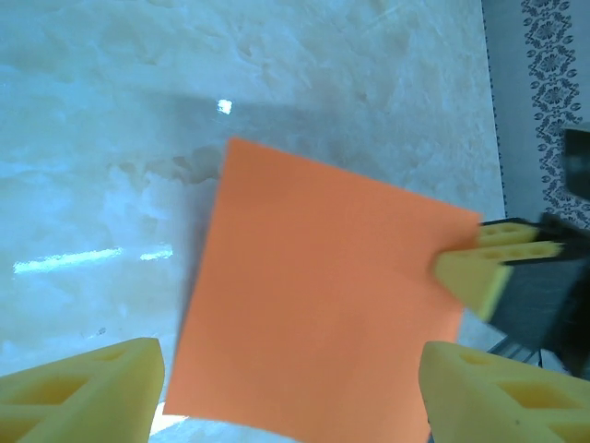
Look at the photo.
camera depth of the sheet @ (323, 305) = 8.2 in
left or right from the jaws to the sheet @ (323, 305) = Right
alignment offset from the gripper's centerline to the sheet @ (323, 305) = Right: 0.7 in, down: 2.4 in
